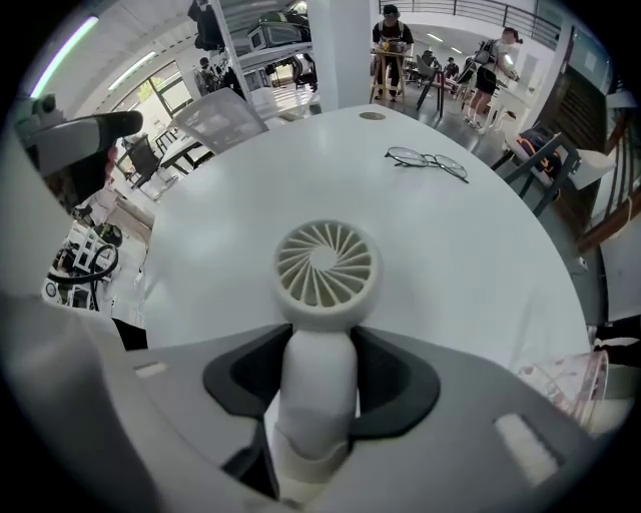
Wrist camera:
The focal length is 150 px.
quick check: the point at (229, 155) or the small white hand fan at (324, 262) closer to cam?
the small white hand fan at (324, 262)
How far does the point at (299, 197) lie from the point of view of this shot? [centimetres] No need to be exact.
17 centimetres
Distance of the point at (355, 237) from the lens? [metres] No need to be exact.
0.10 metres
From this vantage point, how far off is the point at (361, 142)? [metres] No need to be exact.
0.21 metres
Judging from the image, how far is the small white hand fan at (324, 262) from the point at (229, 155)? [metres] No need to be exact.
0.33 metres
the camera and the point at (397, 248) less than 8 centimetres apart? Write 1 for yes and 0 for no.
0
